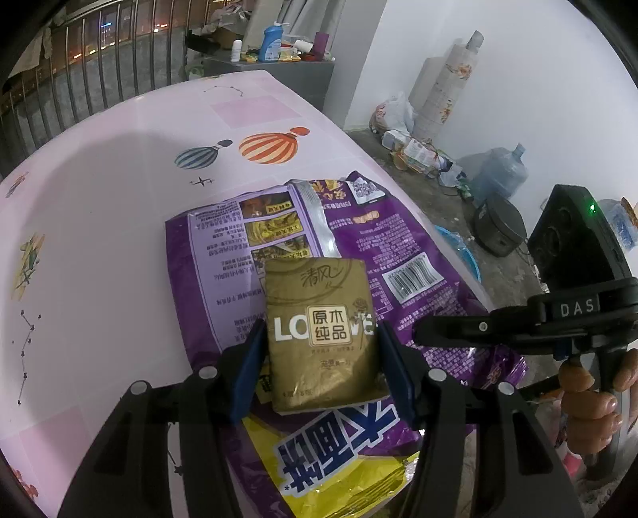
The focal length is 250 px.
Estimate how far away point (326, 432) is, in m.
0.104
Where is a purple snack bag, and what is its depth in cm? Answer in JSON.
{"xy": [358, 247], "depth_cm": 14.9}
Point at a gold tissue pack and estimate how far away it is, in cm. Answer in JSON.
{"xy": [322, 335], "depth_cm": 9.6}
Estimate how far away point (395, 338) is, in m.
0.095
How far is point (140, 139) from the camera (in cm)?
19.5
